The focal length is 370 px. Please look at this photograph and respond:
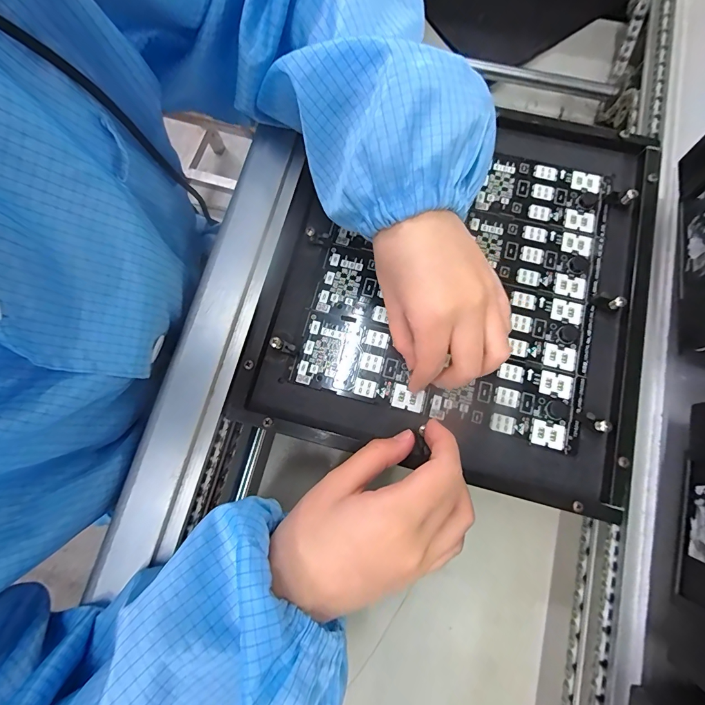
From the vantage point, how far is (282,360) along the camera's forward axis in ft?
0.890

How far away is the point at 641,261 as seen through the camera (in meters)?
0.281

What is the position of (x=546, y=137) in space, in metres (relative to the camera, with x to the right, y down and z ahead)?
(0.163, -0.181, 0.310)

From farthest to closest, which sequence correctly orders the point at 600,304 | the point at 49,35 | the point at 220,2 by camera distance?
the point at 600,304 → the point at 220,2 → the point at 49,35

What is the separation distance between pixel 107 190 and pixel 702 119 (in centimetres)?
43.6

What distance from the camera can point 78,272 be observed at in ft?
0.644

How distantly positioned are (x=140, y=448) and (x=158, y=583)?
0.343ft

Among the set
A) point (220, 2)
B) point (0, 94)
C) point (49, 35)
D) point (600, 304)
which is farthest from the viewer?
point (600, 304)

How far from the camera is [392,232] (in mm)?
213

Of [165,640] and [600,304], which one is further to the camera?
[600,304]

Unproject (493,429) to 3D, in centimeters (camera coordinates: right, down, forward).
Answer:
(9.9, 5.4, 25.8)

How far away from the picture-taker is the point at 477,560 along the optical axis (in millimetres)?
333

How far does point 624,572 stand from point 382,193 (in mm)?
282

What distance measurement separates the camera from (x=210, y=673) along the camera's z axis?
16.6 centimetres

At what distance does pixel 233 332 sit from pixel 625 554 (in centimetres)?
30.5

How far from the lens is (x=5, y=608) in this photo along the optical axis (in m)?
0.214

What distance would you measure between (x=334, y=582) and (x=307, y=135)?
0.804 feet

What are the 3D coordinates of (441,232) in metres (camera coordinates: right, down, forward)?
(0.050, -0.068, 0.210)

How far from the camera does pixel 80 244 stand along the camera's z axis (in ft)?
0.639

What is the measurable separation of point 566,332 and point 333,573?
0.742ft

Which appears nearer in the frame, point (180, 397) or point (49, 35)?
point (49, 35)

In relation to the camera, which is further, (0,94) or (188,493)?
(188,493)

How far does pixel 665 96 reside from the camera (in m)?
0.317
